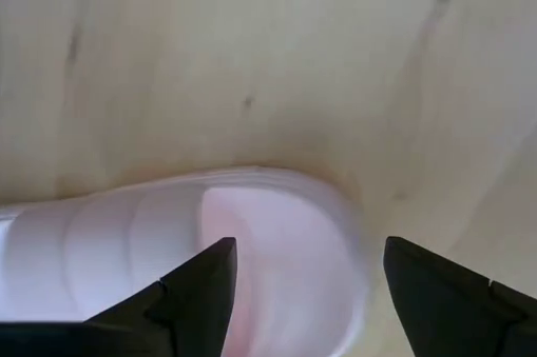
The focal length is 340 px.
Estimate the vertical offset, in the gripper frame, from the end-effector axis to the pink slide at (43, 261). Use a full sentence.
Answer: The up/down move of the end effector in its own frame that lines it up with the pink slide at (43, 261) is 0.9 in down.
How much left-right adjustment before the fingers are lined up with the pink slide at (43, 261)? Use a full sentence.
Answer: Relative to the jaws, the side-to-side position of the pink slide at (43, 261) is 4.3 in to the left.
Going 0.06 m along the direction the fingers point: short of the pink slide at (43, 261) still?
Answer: no
